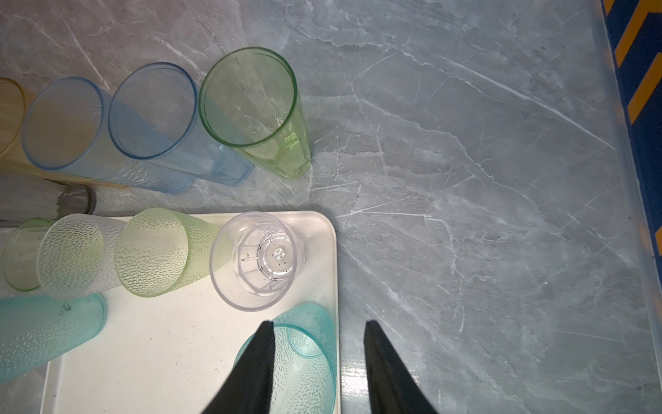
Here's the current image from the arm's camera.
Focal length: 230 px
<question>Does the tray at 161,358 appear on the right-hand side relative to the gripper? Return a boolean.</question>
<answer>False</answer>
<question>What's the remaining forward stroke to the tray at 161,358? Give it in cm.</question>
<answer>I'd say 12.1 cm.</answer>
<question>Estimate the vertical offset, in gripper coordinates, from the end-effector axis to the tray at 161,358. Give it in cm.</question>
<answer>Go 21.6 cm down.</answer>
